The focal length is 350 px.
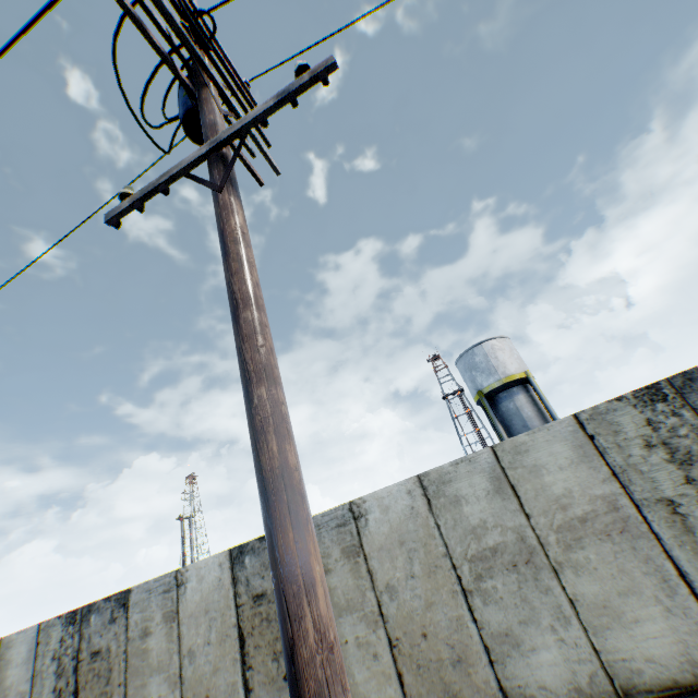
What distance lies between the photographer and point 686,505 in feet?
13.7

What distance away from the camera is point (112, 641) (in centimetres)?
646

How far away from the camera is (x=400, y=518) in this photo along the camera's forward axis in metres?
5.36

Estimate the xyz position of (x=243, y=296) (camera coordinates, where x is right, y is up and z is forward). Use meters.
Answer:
(-0.63, 0.32, 2.09)

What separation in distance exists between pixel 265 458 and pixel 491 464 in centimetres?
450

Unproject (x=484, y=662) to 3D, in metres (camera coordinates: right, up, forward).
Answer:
(1.69, -3.91, 4.35)

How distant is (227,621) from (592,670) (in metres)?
5.20

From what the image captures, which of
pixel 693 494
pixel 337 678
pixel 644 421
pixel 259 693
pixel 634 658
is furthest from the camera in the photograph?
pixel 259 693

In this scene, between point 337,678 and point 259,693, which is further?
point 259,693

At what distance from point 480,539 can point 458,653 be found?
1385mm

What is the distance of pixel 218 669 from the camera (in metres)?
5.55

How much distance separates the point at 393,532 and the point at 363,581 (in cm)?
83

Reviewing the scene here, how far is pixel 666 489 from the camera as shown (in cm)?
431

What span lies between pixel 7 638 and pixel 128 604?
3.50 metres

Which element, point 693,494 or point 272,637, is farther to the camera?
point 272,637

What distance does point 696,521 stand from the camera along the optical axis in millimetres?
4098

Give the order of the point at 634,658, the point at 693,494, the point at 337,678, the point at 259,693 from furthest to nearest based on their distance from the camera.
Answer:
the point at 259,693, the point at 693,494, the point at 634,658, the point at 337,678

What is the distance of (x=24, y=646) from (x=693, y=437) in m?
12.5

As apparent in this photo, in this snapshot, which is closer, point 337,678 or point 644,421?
point 337,678

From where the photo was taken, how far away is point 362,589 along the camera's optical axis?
5191mm

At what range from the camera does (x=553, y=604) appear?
431cm

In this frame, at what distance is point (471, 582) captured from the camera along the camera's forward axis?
15.5 ft

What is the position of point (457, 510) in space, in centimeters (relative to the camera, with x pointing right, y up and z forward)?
(159, -237, 510)
